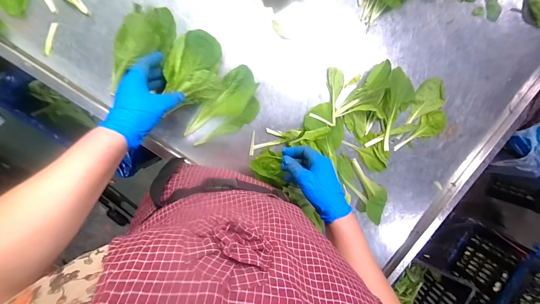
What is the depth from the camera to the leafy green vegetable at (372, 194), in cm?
54.3
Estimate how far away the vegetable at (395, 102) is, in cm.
52.2
